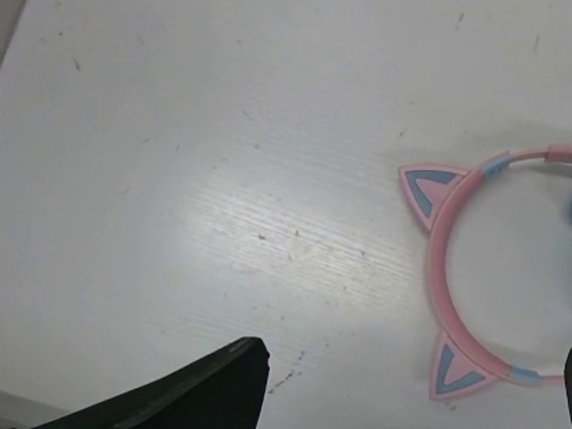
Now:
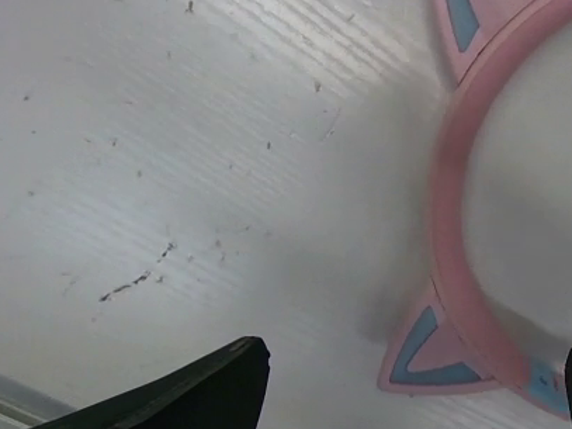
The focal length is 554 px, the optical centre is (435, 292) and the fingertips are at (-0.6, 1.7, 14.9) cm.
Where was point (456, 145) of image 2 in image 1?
[437, 261]
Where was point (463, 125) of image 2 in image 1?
[437, 251]
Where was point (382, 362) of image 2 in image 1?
[429, 387]
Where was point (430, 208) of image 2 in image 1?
[433, 293]
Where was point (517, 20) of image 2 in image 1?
[449, 197]
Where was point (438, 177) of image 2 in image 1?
[433, 278]
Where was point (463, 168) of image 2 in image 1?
[443, 272]
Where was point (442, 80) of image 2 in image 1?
[422, 235]
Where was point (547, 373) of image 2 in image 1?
[525, 370]
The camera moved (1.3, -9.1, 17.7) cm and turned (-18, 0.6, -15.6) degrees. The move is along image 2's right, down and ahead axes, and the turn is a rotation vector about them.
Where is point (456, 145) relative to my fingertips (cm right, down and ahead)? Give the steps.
Match in image 1: (437, 261)
Lens distortion: small
Corrected for the turn = (437, 261) rotated by (18, -0.6, 15.6) degrees = (465, 80)
Shift in y = 80 − 145 = -65 px
Pixels from centre = 80 − 292 = -212 px
Depth = (focal length × move down − pixels from centre × move ahead) / shift = (554 × (-9.1) − (-212) × 17.7) / (-65) = (-5041.4 − (-3752.4)) / (-65) = -1289 / (-65) = 19.8 cm
Right of the camera = (x − centre x) × depth / focal length = (456 − 435) × 19.8 / 554 = 0.8 cm
Down from the camera = (y − centre y) × depth / focal length = (145 − 292) × 19.8 / 554 = -5.3 cm
Offset = (right, down, depth) − fingertips = (0.8, -5.3, 19.8) − (-0.6, 1.7, 14.9) = (1.4, -7.0, 4.9) cm
If I closed now, would that point be between the fingertips? no
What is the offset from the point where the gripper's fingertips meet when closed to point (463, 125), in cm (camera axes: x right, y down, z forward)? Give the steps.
Match in image 1: (437, 251)
Lens distortion: small
Corrected for the turn = (437, 251) rotated by (18, -0.6, 15.6) degrees = (468, 69)
Shift in y = 69 − 125 = -56 px
Pixels from centre = 69 − 292 = -223 px
Depth = (focal length × move down − pixels from centre × move ahead) / shift = (554 × (-9.1) − (-223) × 17.7) / (-56) = (-5041.4 − (-3947.1)) / (-56) = -1094.3 / (-56) = 19.5 cm
Right of the camera = (x − centre x) × depth / focal length = (463 − 435) × 19.5 / 554 = 1.0 cm
Down from the camera = (y − centre y) × depth / focal length = (125 − 292) × 19.5 / 554 = -5.9 cm
Offset = (right, down, depth) − fingertips = (1.0, -5.9, 19.5) − (-0.6, 1.7, 14.9) = (1.6, -7.6, 4.6) cm
If I closed now, would that point be between the fingertips? no
